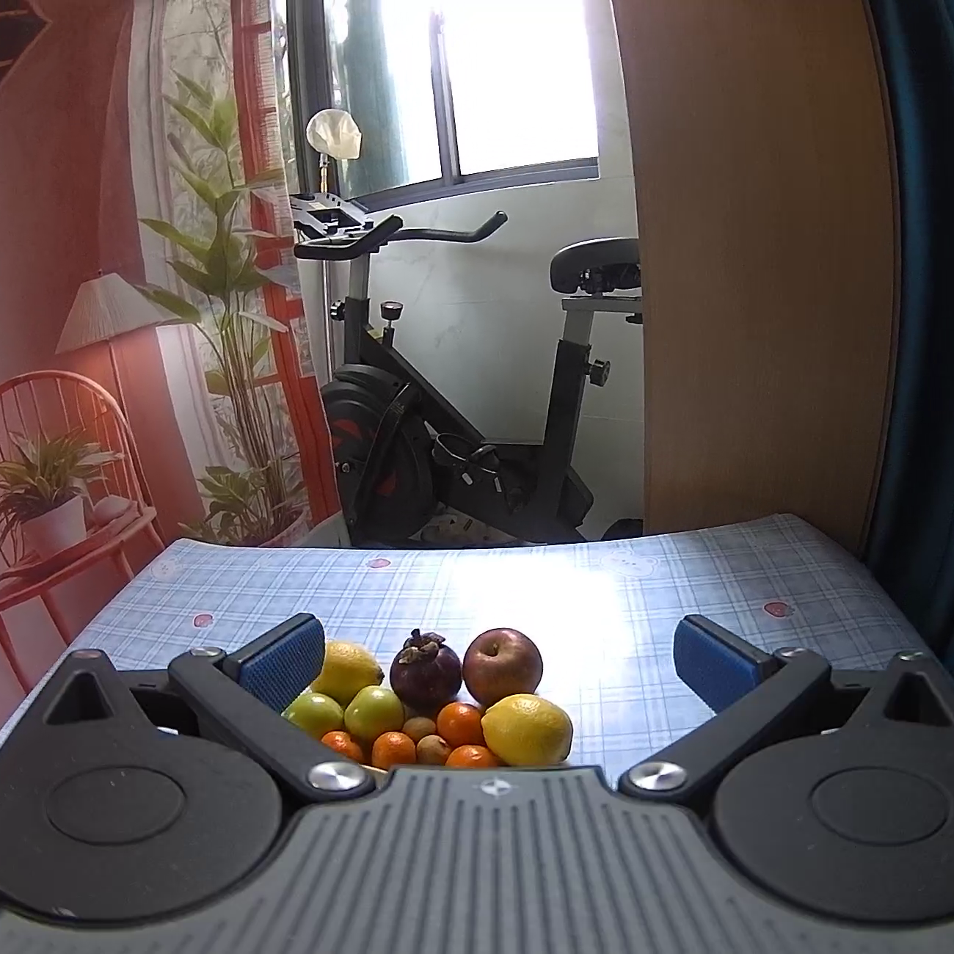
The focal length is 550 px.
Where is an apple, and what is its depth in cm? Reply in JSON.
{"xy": [501, 660], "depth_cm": 38.6}
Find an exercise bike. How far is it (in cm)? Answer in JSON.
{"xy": [408, 455], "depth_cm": 133.6}
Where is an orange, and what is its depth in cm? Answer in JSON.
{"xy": [456, 720], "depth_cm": 36.6}
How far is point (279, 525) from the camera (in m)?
1.222
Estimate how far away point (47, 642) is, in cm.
74.1
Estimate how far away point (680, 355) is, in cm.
61.9
